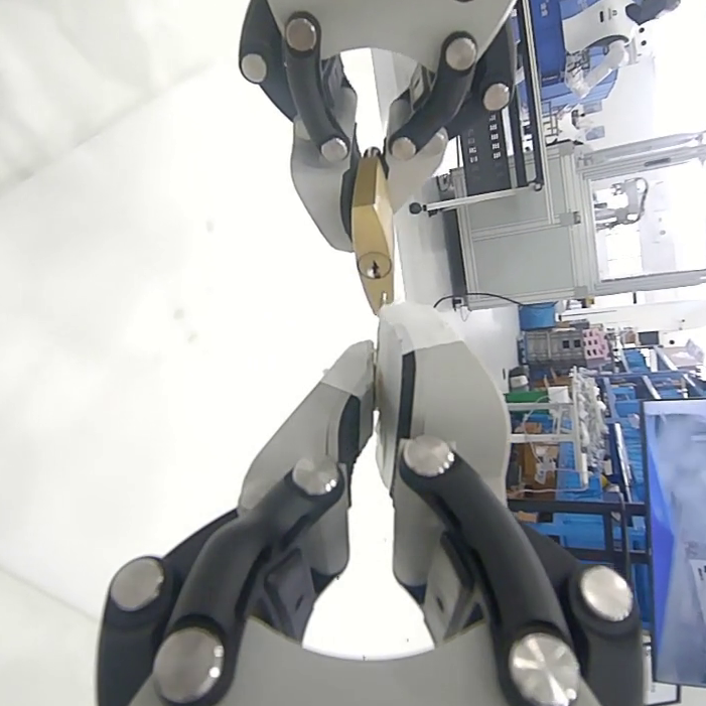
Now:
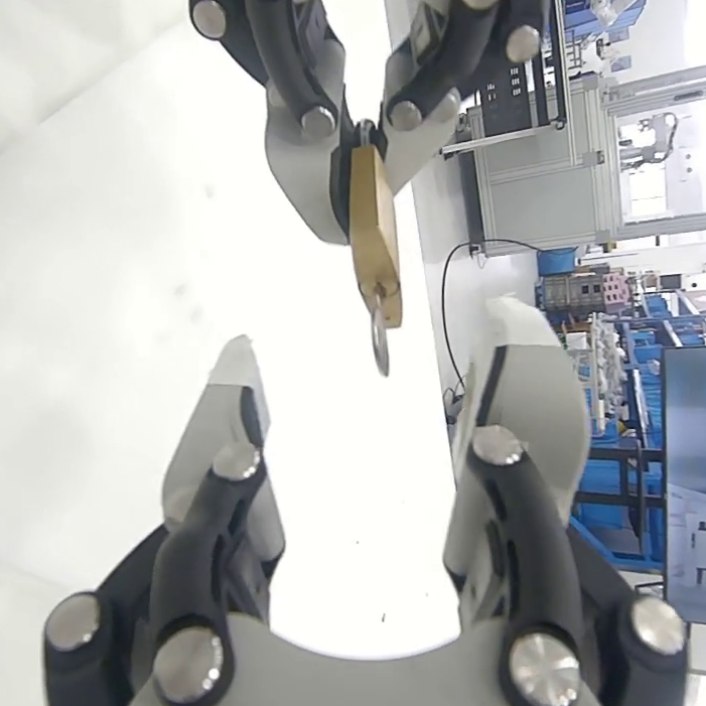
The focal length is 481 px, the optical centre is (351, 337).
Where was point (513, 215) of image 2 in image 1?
[494, 270]
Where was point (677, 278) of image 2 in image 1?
[655, 335]
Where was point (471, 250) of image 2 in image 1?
[454, 303]
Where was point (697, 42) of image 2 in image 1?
[665, 114]
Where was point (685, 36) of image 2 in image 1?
[654, 108]
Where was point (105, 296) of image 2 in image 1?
[115, 312]
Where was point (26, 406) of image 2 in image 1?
[36, 408]
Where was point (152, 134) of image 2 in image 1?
[166, 169]
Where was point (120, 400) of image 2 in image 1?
[122, 411]
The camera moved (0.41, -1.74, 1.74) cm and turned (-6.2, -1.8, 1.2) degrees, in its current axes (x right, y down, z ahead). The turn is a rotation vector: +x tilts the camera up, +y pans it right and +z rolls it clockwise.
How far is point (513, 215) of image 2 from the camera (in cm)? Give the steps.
Same point in image 1: (494, 270)
Lens distortion: small
With the camera's turn undone = (494, 270) rotated by (6.2, 1.8, -1.2) degrees = (512, 212)
Parallax in y = 212 - 215 = -3 px, too small to triangulate
Depth: about 313.9 cm
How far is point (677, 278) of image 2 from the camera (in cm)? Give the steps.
Same point in image 1: (655, 335)
Lens distortion: small
With the camera's turn undone = (655, 335) rotated by (6.2, 1.8, -1.2) degrees = (678, 275)
Parallax in y = 275 - 278 = -3 px, too small to triangulate
Depth: about 519.4 cm
